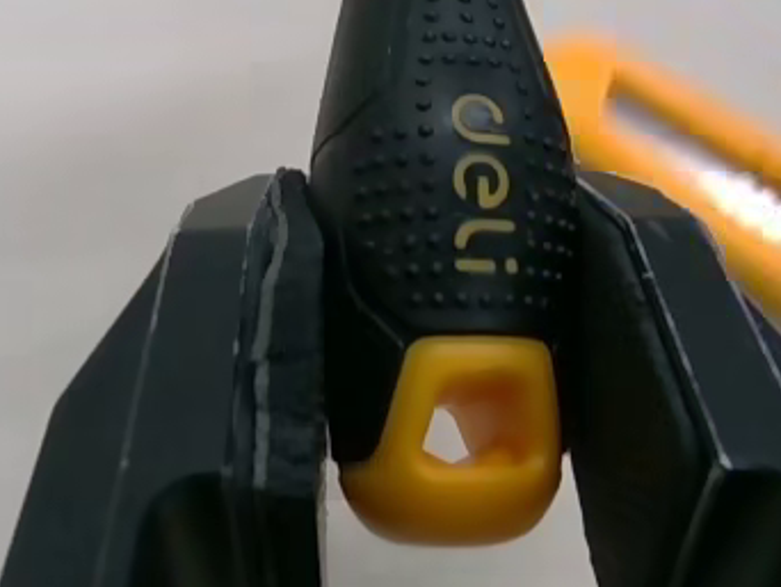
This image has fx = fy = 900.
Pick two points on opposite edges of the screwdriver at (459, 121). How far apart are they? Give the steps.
Actual size ≈ 2.3 cm
Endpoints: (318, 121), (562, 121)
Size in pixels = 562 - 318 = 244 px
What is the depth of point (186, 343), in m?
0.063
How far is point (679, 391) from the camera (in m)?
0.062
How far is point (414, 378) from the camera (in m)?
0.073
